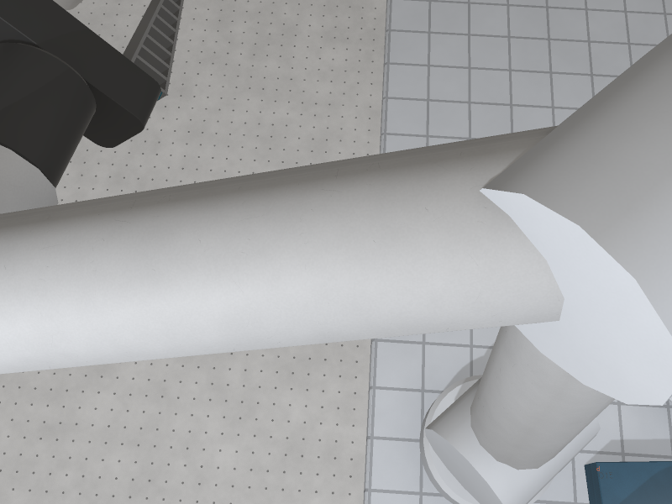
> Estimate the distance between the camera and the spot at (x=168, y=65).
The depth is 40.4 cm.
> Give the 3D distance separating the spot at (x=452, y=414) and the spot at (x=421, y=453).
That's roughly 10.8 cm.
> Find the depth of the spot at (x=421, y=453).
It's roughly 58.8 cm from the lens.
